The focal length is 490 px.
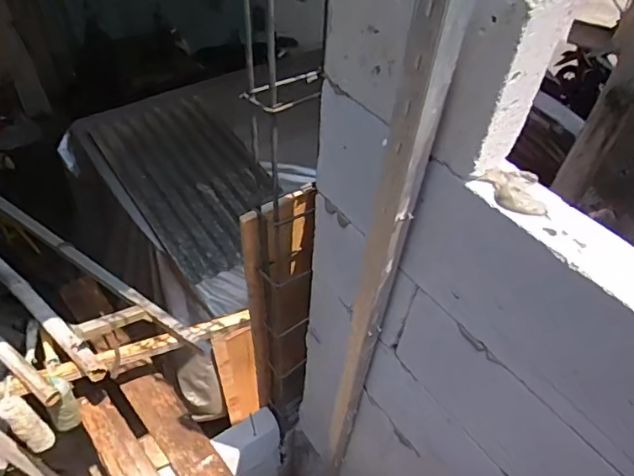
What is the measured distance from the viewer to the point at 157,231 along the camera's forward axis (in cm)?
218.8

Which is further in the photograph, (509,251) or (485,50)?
(509,251)

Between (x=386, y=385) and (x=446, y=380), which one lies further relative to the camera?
(x=386, y=385)

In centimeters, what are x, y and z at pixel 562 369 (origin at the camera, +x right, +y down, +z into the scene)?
(27.9, 15.0, 54.5)

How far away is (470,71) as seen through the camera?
1.506ft

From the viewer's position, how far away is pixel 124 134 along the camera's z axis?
103.37 inches

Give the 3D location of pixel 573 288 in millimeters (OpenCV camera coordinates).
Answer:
(256, 50, 481)

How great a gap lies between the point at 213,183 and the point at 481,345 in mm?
2026

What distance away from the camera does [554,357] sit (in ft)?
1.792

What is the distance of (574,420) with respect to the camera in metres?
0.555

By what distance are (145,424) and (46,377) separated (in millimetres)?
312

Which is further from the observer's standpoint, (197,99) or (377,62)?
(197,99)

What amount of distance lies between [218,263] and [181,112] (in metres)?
1.063

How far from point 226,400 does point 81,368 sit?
148.9 cm

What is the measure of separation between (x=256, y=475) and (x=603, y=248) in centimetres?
138.1

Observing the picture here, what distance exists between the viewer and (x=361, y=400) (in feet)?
3.393

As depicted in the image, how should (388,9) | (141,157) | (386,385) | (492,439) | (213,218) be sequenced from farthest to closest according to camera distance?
(141,157) → (213,218) → (386,385) → (492,439) → (388,9)

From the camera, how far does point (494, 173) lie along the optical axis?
536mm

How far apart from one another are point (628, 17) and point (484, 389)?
174.5 centimetres

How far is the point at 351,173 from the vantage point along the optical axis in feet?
2.315

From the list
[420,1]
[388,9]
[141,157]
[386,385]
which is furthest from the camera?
[141,157]

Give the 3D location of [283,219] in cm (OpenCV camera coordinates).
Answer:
(-6.4, -3.6, 96.5)

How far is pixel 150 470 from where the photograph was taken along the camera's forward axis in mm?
1345
